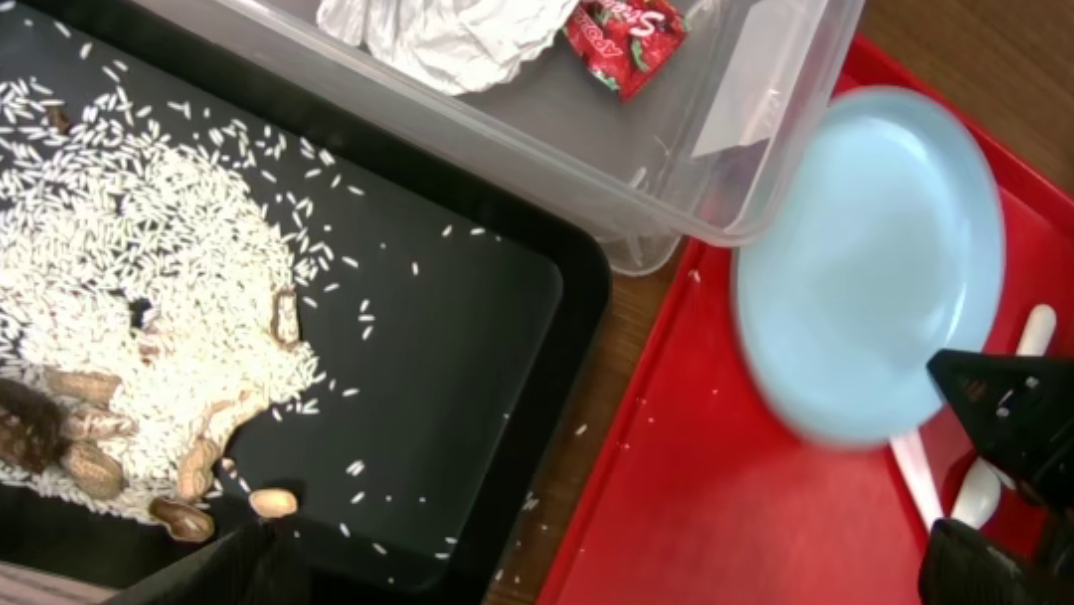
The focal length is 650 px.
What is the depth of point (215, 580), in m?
0.076
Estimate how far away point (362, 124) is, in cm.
25.0
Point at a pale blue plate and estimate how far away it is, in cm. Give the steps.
Position in the image: (866, 279)
Edge pixels: (785, 420), (966, 130)
Apparent size = √((966 - 785)² + (420 - 130)²) = 342 px
Actual size ≈ 19.8 cm
Depth = focal length · actual size / apparent size = 650 · 19.8 / 342 = 37.6 cm
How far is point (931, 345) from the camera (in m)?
0.382
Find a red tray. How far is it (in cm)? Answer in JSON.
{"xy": [734, 574], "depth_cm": 34.7}
